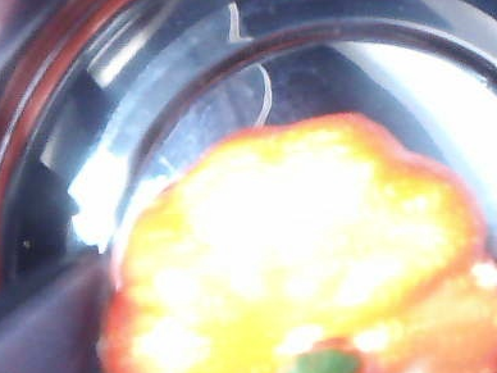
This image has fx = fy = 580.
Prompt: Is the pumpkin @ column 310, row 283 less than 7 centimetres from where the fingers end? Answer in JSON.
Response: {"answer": true}

